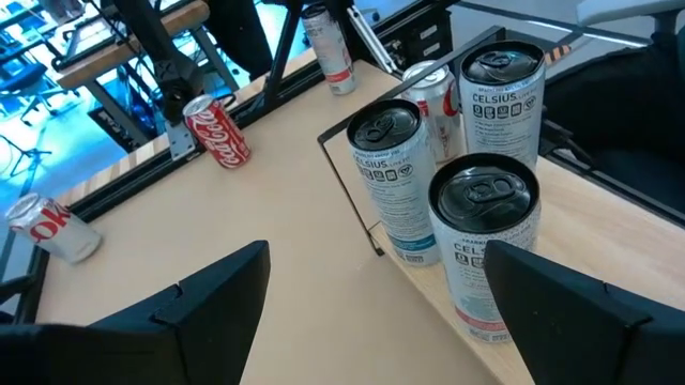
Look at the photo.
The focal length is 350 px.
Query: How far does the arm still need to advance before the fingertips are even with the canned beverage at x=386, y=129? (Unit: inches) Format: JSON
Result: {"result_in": 5.7}
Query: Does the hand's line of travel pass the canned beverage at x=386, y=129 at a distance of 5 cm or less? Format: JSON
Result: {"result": true}
